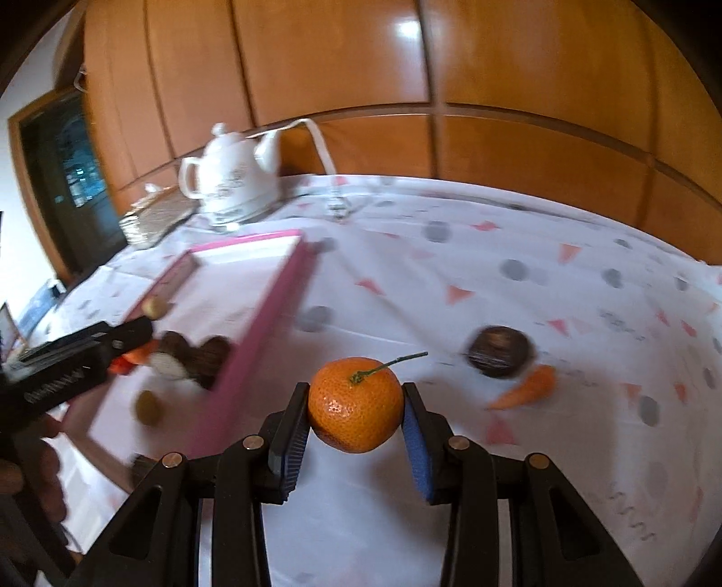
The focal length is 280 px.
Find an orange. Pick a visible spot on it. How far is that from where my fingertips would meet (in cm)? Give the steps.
Where the fingertips would meet: at (356, 391), depth ≈ 12.9 cm
Orange: at (352, 416), depth ≈ 9.2 cm
Ahead = object depth - fingertip depth = 9.2 - 12.9 = -3.7 cm
Right of the fingertips ≈ -0.2 cm
Down from the fingertips ≈ -0.1 cm
Distance = sqrt(ahead^2 + right^2 + down^2) = sqrt((-3.7)^2 + (-0.2)^2 + (-0.1)^2) = 3.7 cm
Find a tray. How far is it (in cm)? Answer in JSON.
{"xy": [231, 288], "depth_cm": 28.4}
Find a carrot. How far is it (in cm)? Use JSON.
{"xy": [537, 386], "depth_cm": 14.7}
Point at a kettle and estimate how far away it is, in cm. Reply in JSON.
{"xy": [237, 170], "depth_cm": 37.6}
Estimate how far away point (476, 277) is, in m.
0.254
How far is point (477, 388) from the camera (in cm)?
16.7
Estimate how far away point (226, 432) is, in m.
0.157
